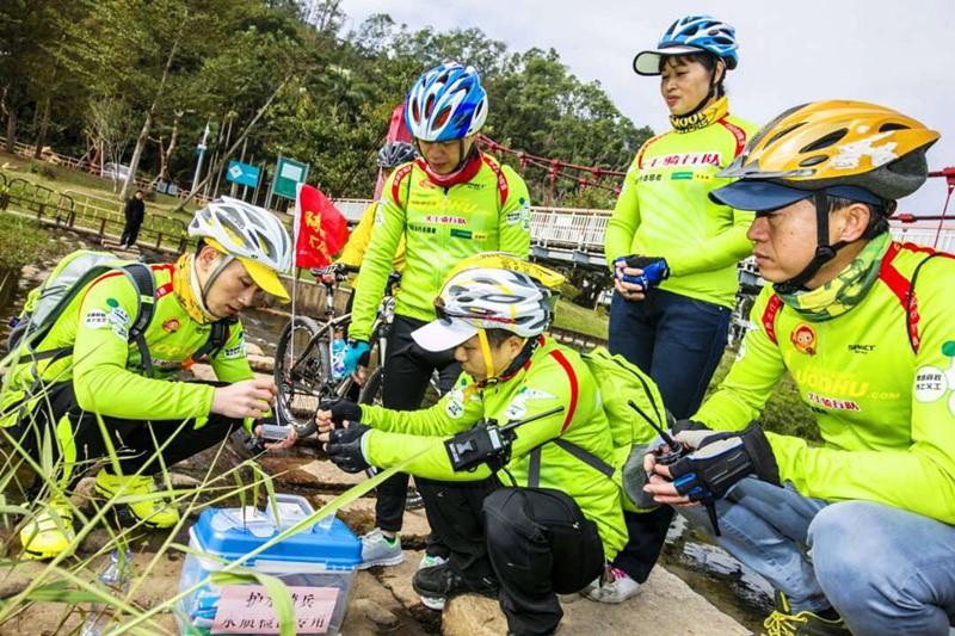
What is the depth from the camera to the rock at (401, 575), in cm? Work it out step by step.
Opposite edges: (408, 550), (408, 607)
Actual size parallel to the image plane ≈ 25.2 cm
Size in the image = 607 - 550 = 57 px
Focal length ≈ 690 px
Distance from the camera = focal length * actual size / size in the image = 690 * 25.2 / 57 = 305.1 cm
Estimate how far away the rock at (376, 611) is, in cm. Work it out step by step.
Opposite edges: (357, 599), (394, 627)
Actual size parallel to the image plane ≈ 17.9 cm
Size in the image = sqrt((394 - 357)^2 + (627 - 599)^2) = 46 px
Distance from the camera = focal length * actual size / size in the image = 690 * 17.9 / 46 = 268.5 cm
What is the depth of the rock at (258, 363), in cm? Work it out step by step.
Opposite edges: (247, 359), (274, 362)
Actual size parallel to the image plane ≈ 25.5 cm
Size in the image = sqrt((274 - 247)^2 + (362 - 359)^2) = 27 px
Distance from the camera = focal length * actual size / size in the image = 690 * 25.5 / 27 = 651.7 cm
